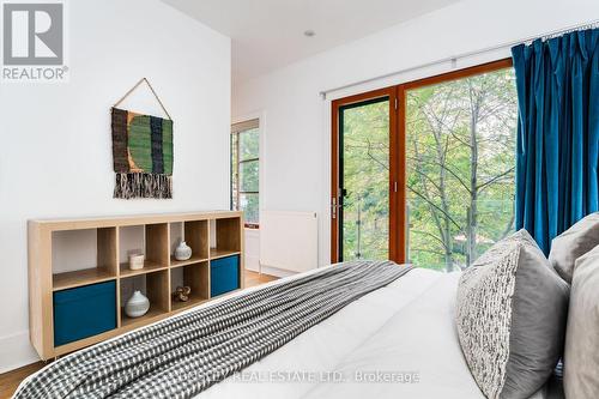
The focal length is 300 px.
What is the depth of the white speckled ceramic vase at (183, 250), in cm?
247.9
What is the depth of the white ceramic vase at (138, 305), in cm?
216.9
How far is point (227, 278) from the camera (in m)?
2.701
